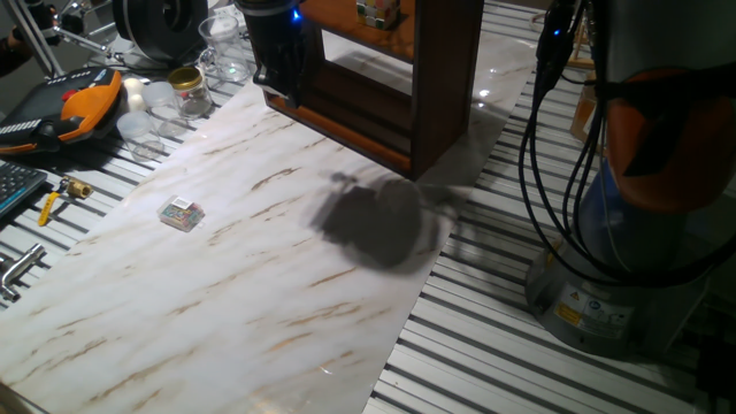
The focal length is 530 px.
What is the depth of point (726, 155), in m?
0.47
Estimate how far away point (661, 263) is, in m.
0.65
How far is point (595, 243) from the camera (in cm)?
67.5
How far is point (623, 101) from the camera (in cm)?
49.3
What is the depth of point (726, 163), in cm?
47.8
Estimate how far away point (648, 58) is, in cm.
46.7
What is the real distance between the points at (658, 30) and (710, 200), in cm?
16.6
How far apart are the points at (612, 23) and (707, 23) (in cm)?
7.5
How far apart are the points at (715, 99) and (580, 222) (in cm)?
26.6
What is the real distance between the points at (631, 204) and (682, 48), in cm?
15.2
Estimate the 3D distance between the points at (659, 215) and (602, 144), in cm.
8.8
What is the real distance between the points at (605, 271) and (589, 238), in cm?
4.6
